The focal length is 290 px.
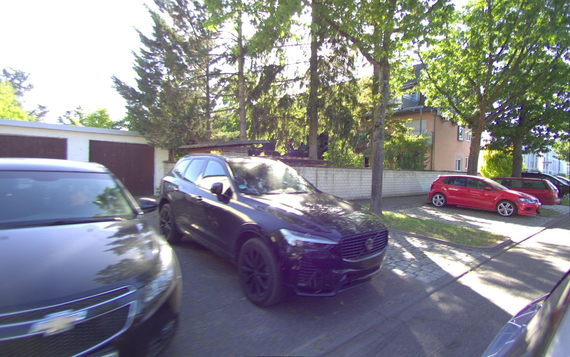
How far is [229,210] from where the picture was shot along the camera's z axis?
3.79 metres

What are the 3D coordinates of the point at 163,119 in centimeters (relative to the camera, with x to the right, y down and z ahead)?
(-456, -208, 1145)

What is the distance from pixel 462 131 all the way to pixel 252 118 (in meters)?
25.1

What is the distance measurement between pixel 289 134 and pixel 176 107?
572 cm

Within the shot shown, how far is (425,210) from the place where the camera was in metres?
11.2

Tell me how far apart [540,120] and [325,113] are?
15980 millimetres

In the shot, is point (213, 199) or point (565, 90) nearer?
point (213, 199)

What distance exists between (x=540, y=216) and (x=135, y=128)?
1520 cm

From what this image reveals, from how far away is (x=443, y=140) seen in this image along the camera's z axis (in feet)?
86.0

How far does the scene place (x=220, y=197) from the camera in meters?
4.03

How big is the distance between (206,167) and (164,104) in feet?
27.3

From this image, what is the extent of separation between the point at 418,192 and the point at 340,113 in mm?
7946

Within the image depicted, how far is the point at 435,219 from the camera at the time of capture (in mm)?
9459

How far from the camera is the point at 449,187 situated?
500 inches

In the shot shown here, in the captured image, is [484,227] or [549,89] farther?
[549,89]

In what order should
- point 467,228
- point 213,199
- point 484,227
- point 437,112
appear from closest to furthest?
point 213,199 < point 467,228 < point 484,227 < point 437,112

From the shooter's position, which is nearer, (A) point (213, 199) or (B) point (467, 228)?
(A) point (213, 199)

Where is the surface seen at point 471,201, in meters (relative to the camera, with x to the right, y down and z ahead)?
(7.78, 1.03, 12.05)

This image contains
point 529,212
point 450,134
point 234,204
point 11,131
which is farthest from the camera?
point 450,134

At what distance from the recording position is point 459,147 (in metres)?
28.7

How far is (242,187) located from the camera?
4.05 meters

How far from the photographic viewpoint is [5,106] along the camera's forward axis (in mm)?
31927

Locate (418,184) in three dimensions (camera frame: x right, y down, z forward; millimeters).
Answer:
(8046, 504, 17250)
